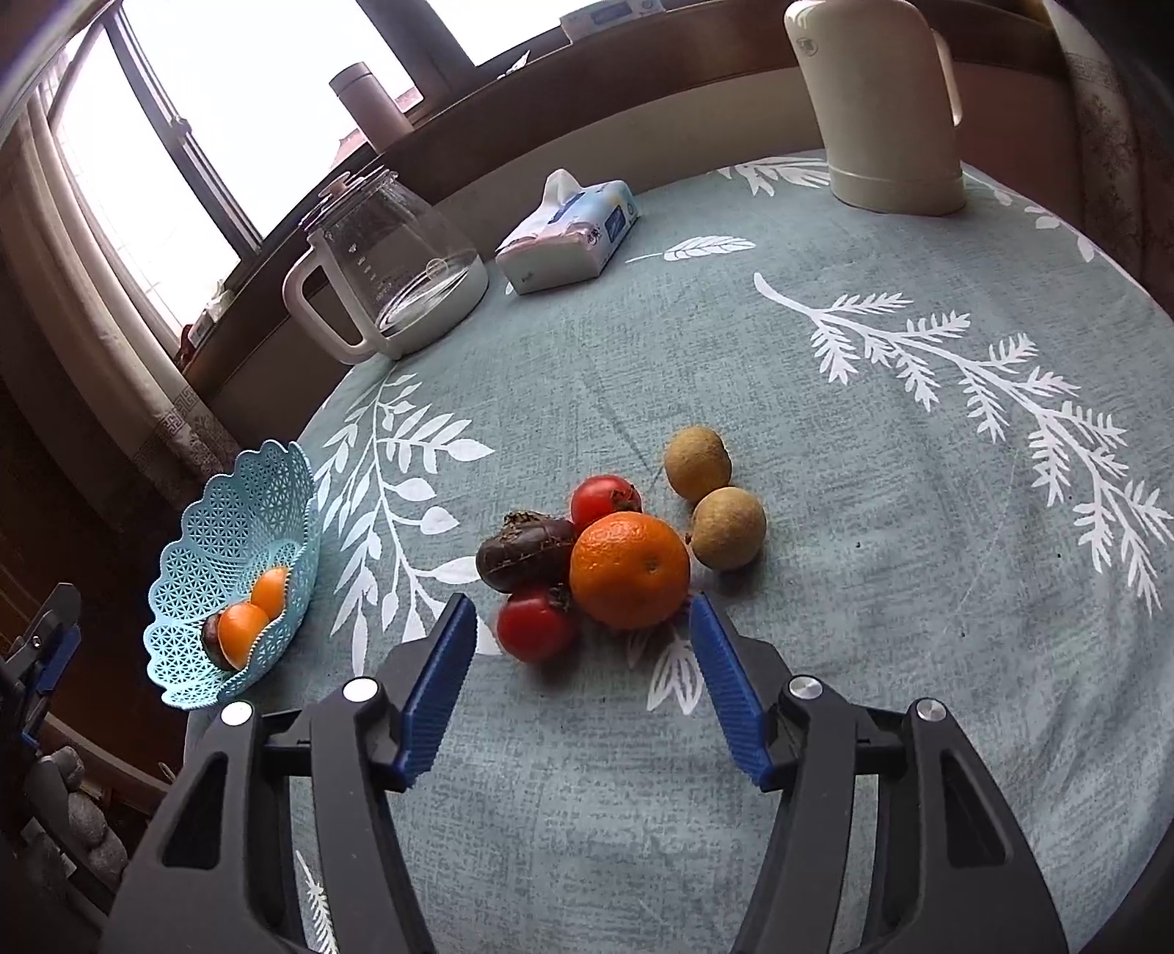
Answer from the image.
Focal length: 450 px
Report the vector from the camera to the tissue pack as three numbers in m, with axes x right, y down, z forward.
(-0.015, -0.195, 0.328)
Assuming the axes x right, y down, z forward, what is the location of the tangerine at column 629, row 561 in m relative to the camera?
(0.014, 0.023, 0.135)
